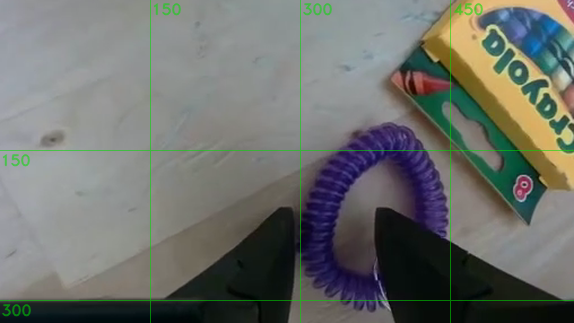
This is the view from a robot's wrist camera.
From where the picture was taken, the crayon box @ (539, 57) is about 11.4 centimeters away.
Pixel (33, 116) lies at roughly 9.9 centimeters from the camera.
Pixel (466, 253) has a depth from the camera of 7.4 centimeters.
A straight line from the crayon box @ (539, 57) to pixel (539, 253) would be 7.0 centimeters long.
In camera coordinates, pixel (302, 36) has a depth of 11.1 centimeters.
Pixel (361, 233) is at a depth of 11.6 centimeters.
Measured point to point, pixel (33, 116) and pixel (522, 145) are 14.7 centimeters apart.
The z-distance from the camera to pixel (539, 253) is 13.0 centimeters.
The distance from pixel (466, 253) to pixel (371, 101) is 5.8 centimeters.
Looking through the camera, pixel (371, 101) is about 11.6 centimeters away.
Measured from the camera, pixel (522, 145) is 11.8 centimeters away.
